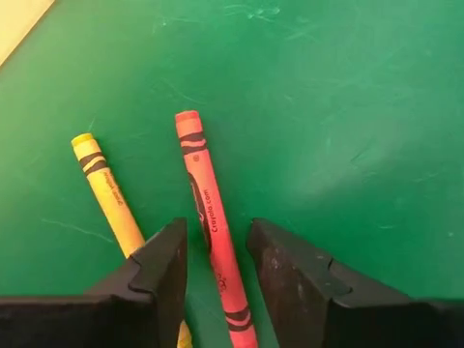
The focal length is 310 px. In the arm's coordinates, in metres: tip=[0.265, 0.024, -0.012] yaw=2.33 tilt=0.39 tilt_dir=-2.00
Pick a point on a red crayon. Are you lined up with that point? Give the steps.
Red crayon: pixel (196, 154)
Where the gripper would land: (223, 231)
Gap right in the image ≈ -0.009 m
Gap up in the image ≈ 0.027 m
Image right, in the arm's axes = (cos(yaw), sin(yaw)) = (cos(2.33), sin(2.33)) = (-0.688, 0.725)
Image up, in the arm's axes = (-sin(yaw), cos(yaw)) = (-0.725, -0.688)
Move = gap right × image right + gap up × image up = -0.009 × (-0.688, 0.725) + 0.027 × (-0.725, -0.688) = (-0.013, -0.025) m
Target = tip + move = (0.265, 0.024) + (-0.013, -0.025) = (0.252, -0.001) m
Length of the move = √((-0.013)² + (-0.025)²) = 0.028 m
Lined up (within 0.02 m)? 0.028 ≥ 0.02, so no
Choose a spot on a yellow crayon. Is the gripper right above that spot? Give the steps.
Yellow crayon: pixel (100, 174)
Where the gripper would land: (223, 231)
Gap right in the image ≈ -0.043 m
Gap up in the image ≈ 0.020 m
Image right, in the arm's axes = (cos(yaw), sin(yaw)) = (cos(2.33), sin(2.33)) = (-0.688, 0.725)
Image up, in the arm's axes = (-sin(yaw), cos(yaw)) = (-0.725, -0.688)
Move = gap right × image right + gap up × image up = -0.043 × (-0.688, 0.725) + 0.020 × (-0.725, -0.688) = (0.015, -0.045) m
Target = tip + move = (0.265, 0.024) + (0.015, -0.045) = (0.280, -0.021) m
Length of the move = √(0.015² + (-0.045)²) = 0.047 m
Lined up (within 0.02 m)? 0.047 ≥ 0.02, so no
